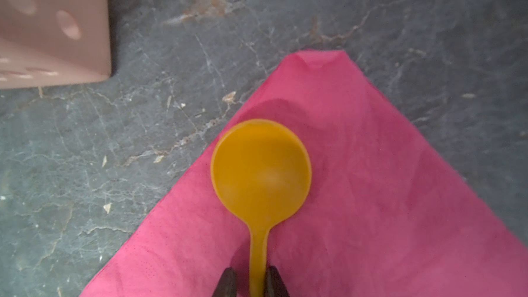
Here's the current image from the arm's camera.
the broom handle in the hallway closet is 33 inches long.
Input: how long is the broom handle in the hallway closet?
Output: 33 inches
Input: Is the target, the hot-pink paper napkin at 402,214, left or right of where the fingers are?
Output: Right!
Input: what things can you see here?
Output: a spoon, a pink napkin, a pale pink holed container
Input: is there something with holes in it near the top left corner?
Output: yes, there's a pale pink thing with holes up there.
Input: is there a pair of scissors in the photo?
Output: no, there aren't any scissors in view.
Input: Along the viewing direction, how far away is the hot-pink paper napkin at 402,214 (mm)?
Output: 83 millimeters or so.
